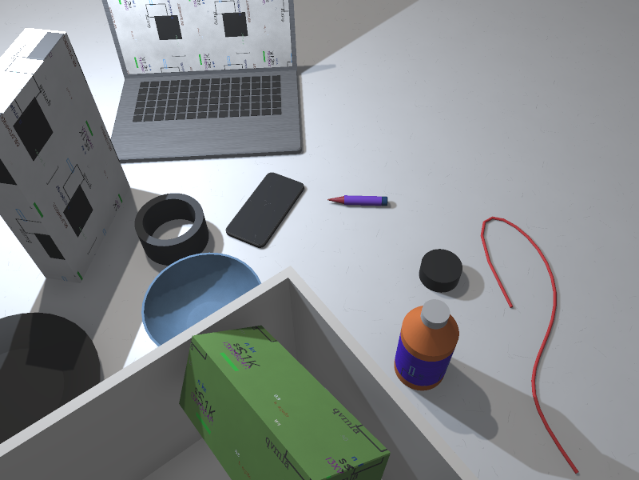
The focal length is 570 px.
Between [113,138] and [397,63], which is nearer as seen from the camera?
[113,138]

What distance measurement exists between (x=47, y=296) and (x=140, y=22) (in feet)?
1.672

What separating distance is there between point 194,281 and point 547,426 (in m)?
0.488

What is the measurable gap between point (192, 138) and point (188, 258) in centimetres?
28.7

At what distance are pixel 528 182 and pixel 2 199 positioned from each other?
2.485ft

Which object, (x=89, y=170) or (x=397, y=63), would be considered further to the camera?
(x=397, y=63)

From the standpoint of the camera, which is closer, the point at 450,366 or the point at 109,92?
the point at 450,366

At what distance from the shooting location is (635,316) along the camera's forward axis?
770 mm

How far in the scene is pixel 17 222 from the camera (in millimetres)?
712

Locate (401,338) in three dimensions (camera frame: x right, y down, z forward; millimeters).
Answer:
(95, 114, 660)

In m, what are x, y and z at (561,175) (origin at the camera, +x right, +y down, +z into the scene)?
(0.396, -0.105, 0.928)

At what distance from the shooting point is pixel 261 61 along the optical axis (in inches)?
42.04

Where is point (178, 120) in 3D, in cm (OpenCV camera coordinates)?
(-24.9, -21.1, 100.3)

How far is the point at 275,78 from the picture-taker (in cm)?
107.0

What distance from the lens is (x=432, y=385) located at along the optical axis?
70.2 centimetres

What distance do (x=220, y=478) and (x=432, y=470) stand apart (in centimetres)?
27.6

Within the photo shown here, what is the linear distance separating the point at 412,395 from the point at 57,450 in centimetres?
40.4

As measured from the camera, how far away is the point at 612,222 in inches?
34.19

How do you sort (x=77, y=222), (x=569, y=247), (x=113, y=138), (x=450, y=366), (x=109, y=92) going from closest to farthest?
(x=450, y=366), (x=77, y=222), (x=569, y=247), (x=113, y=138), (x=109, y=92)

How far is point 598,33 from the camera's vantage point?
1166 mm

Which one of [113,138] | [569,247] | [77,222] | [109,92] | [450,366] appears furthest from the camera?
[109,92]

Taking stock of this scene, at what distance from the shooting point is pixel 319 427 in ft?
1.419

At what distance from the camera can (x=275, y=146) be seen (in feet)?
3.150
